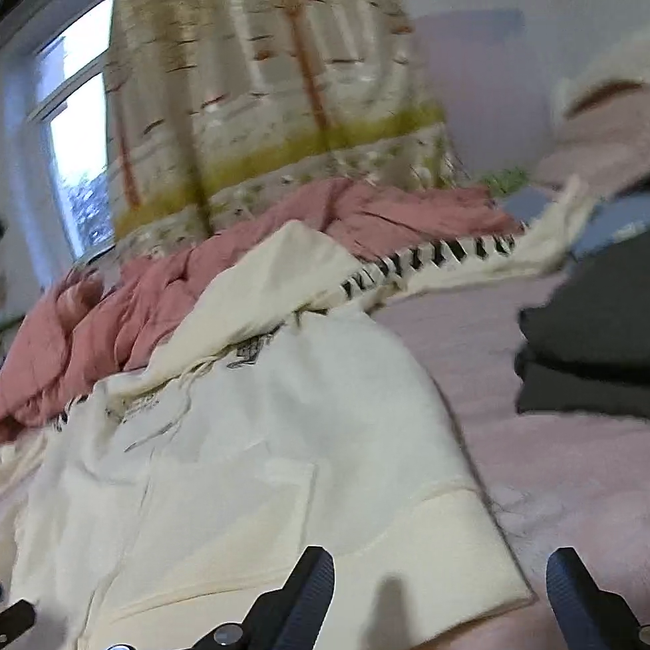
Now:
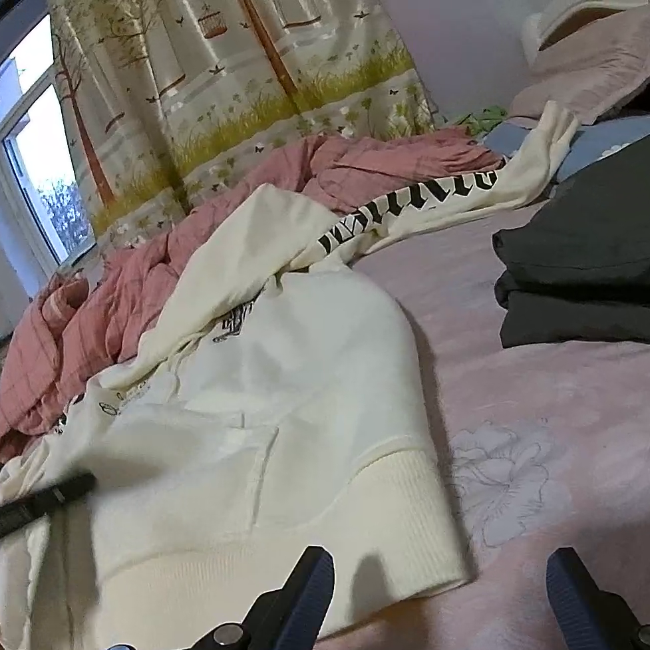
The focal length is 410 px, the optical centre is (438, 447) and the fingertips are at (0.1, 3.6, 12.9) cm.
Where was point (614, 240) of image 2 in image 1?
[625, 325]
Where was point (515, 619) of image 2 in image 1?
[529, 649]
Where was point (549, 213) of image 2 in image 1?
[569, 294]
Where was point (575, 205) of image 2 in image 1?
[591, 288]
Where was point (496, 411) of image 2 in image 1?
[511, 471]
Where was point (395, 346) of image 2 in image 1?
[424, 399]
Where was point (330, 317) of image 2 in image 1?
[352, 363]
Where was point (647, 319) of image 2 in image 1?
[648, 399]
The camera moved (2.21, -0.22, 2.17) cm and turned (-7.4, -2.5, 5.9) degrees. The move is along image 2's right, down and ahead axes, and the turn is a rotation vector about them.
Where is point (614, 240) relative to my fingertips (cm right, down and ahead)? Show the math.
In image 1: (625, 325)
Lens distortion: too large to triangulate
Depth ~ 19.4 cm
Right of the camera ~ 9.9 cm
Down from the camera ~ -11.7 cm
From the fingertips = (right, down, depth) - fingertips = (9.9, -11.7, 19.4) - (0.1, 3.6, 12.9) = (9.8, -15.3, 6.5) cm
Between the fingers? no
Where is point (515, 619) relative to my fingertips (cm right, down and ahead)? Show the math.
In image 1: (529, 649)
Lens distortion: too large to triangulate
Depth ~ 12.5 cm
Right of the camera ~ 2.6 cm
Down from the camera ~ 5.7 cm
From the fingertips = (right, down, depth) - fingertips = (2.6, 5.7, 12.5) - (0.1, 3.6, 12.9) = (2.5, 2.1, -0.4) cm
Between the fingers? no
